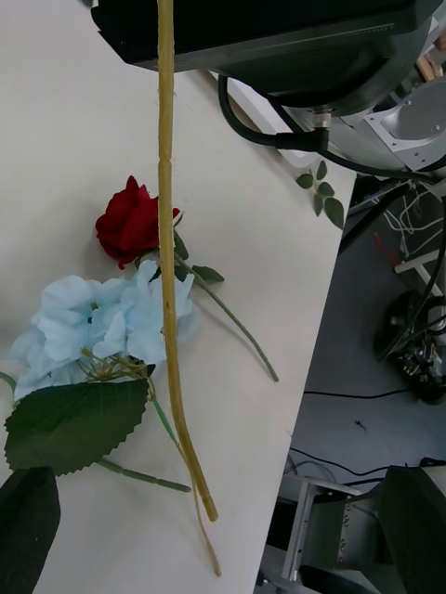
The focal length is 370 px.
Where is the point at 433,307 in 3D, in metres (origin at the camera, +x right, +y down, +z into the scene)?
(1.357, 0.068, 2.313)

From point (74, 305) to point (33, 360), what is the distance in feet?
0.177

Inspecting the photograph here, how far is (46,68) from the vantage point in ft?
1.362

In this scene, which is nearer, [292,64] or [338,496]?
[292,64]

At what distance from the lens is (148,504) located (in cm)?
33.5

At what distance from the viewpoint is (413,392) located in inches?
91.22

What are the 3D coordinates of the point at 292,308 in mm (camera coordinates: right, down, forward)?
(111, 18, 569)

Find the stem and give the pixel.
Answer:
(167, 233)

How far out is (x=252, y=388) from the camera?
0.464 m

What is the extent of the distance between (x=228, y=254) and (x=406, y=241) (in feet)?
9.677

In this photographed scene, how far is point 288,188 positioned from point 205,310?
1.117 feet

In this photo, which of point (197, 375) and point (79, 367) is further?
point (197, 375)

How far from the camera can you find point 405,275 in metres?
2.815

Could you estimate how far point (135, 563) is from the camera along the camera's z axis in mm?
312

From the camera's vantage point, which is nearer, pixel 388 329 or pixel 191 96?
pixel 191 96

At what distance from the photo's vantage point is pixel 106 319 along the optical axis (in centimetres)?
26.4

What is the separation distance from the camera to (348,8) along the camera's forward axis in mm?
96

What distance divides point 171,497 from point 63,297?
0.224m
